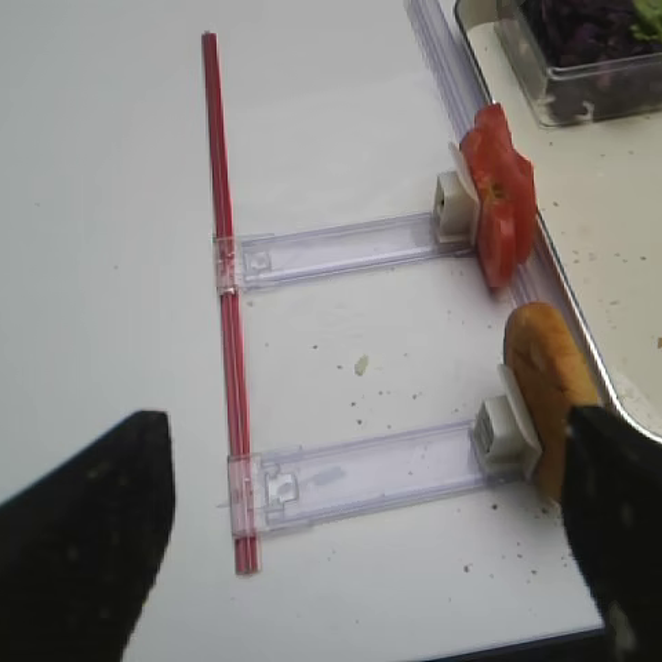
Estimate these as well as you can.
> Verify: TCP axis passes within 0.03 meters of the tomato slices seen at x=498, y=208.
no
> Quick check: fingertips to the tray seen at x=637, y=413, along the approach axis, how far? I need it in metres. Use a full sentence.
The forward distance from the fingertips along the gripper's axis to the tray seen at x=637, y=413 is 0.20 meters.
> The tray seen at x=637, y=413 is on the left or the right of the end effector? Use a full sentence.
The tray seen at x=637, y=413 lies to the gripper's right.
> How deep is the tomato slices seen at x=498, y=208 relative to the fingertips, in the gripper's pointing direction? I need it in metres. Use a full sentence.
Depth-wise, along the approach, the tomato slices seen at x=498, y=208 lie in front of the fingers by 0.24 meters.
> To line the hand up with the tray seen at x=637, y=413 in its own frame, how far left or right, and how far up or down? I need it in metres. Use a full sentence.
To line the gripper up with the tray seen at x=637, y=413 in its own frame, it should move 0.14 meters to the right and 0.11 meters down.
